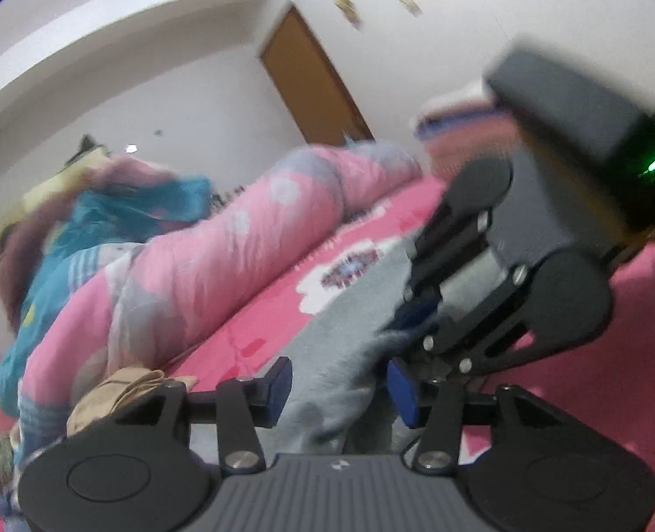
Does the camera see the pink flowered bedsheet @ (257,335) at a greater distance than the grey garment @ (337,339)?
yes
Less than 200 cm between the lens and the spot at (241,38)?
no
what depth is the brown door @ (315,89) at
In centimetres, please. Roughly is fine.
It's roughly 227 cm from the lens.
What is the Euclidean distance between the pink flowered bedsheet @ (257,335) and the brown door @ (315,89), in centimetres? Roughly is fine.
Roughly 229 cm in a straight line.
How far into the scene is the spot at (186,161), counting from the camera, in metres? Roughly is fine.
I'd estimate 2.40 m.
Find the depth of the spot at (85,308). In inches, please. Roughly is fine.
About 20 in.
